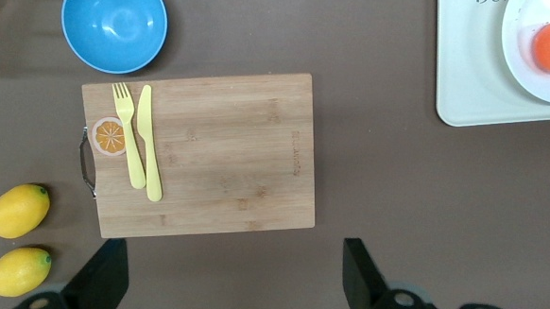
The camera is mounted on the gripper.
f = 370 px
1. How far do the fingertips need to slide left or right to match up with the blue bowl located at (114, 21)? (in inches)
Left 7.5 inches
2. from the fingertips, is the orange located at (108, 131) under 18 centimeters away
No
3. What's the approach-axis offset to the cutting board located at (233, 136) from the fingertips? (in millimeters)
372 millimeters
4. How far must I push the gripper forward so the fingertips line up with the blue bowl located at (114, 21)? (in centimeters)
35.3 centimeters
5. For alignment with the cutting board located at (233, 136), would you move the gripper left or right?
Left
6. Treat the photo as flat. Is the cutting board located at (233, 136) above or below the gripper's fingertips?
Above
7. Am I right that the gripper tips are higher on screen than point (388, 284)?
Yes
